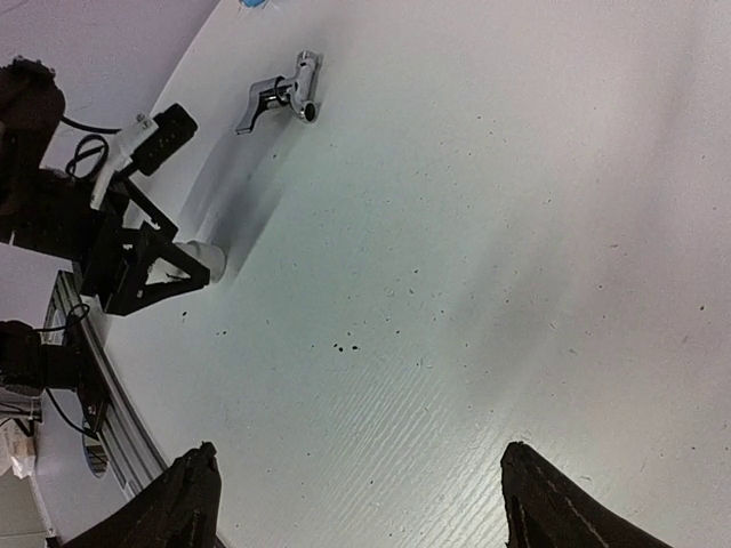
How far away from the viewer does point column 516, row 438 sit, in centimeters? 19.6 cm
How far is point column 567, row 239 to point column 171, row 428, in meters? 0.385 m
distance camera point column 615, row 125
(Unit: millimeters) 195 mm
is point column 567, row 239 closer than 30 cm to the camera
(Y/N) Y
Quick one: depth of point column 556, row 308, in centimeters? 19.9 cm
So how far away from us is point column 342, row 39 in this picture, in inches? 12.9 in
